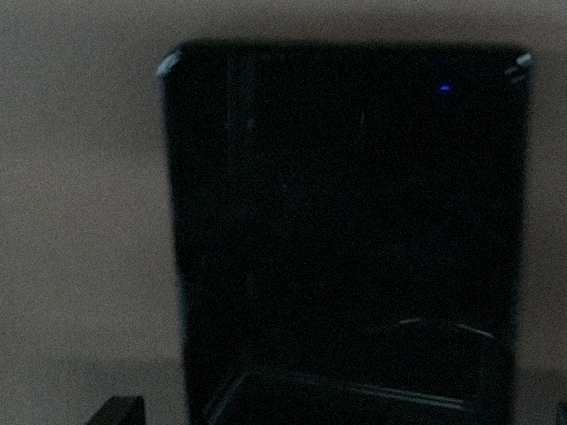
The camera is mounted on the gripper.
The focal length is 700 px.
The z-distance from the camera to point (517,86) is 118 millimeters.
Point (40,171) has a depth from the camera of 159 millimeters.
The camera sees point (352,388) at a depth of 148 millimeters.
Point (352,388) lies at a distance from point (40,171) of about 81 millimeters.
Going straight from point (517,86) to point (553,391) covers 73 millimeters.
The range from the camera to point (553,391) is 150 millimeters.
